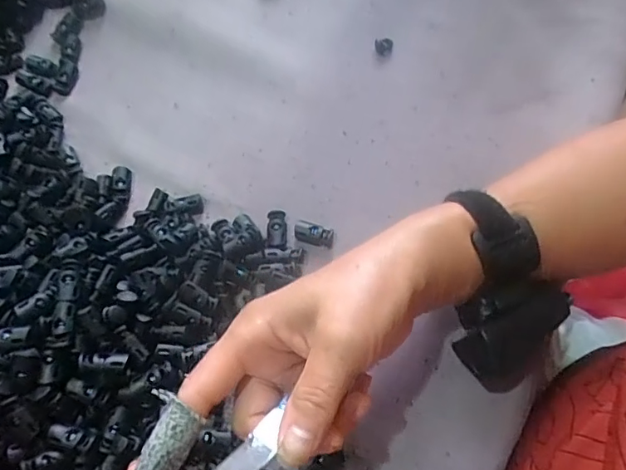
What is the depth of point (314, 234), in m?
0.36
